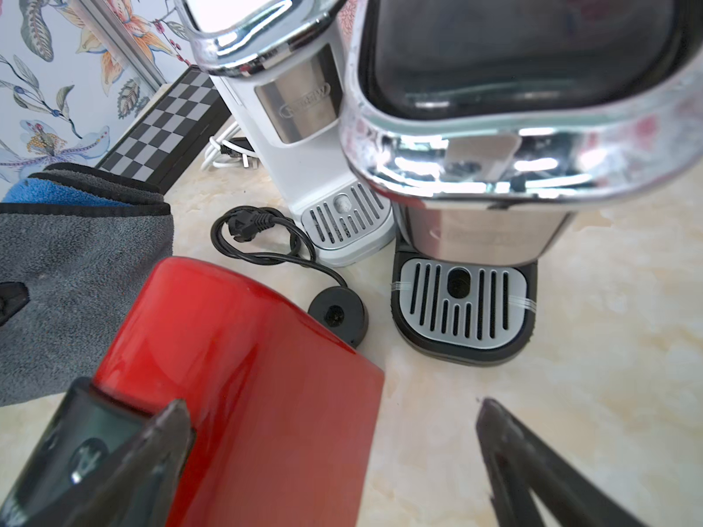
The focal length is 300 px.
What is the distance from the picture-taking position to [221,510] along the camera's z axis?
0.365 ft

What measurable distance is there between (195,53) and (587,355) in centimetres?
33.7

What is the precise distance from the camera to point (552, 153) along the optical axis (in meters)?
0.073

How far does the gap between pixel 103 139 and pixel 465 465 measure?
866 mm

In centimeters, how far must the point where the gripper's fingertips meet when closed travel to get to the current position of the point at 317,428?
8.3

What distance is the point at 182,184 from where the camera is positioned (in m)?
0.472

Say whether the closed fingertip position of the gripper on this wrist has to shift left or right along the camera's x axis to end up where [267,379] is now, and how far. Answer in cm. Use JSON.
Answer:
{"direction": "left", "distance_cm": 3.1}

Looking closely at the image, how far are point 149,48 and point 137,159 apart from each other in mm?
323

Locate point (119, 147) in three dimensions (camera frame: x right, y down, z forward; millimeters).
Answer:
(-433, -202, 513)

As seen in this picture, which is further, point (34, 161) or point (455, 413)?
point (34, 161)

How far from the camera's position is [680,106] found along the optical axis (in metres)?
0.065

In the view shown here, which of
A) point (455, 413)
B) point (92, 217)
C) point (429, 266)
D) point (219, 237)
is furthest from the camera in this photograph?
point (219, 237)

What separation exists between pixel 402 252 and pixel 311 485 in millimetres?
195

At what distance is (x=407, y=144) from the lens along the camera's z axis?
0.277 ft

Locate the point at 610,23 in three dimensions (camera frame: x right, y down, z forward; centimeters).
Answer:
(6.1, -5.3, 7.2)

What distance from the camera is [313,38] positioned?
0.494 feet

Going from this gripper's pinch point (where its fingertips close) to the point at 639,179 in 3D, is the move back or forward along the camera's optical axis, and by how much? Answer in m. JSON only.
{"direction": "back", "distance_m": 0.029}

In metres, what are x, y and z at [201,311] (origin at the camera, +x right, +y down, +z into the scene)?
(-0.061, 0.018, 0.115)

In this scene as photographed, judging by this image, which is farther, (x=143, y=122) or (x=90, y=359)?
(x=143, y=122)

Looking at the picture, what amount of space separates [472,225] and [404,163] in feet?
0.128

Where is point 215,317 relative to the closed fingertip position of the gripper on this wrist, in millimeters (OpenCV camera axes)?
(-49, -27, 19)

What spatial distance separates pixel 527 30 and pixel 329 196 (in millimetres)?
282

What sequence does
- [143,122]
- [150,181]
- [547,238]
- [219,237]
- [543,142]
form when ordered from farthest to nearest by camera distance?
[143,122], [150,181], [219,237], [547,238], [543,142]

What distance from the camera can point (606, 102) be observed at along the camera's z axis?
0.226 feet

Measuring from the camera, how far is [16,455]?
0.332m

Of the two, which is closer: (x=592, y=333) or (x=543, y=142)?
(x=543, y=142)

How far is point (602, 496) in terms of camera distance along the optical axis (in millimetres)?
66
